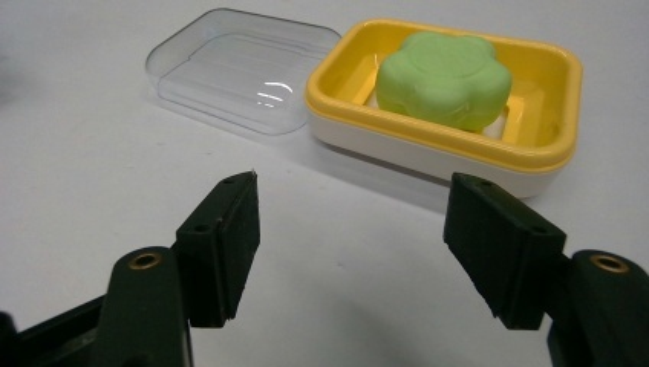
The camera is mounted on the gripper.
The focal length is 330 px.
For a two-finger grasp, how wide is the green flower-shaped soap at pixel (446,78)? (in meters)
That'd be about 0.063 meters.
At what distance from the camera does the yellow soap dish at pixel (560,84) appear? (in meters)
0.170 meters.
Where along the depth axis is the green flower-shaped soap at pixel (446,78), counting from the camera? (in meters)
Approximately 0.154 meters.
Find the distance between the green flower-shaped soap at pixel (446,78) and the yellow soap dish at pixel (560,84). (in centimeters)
Around 6.7 centimeters.
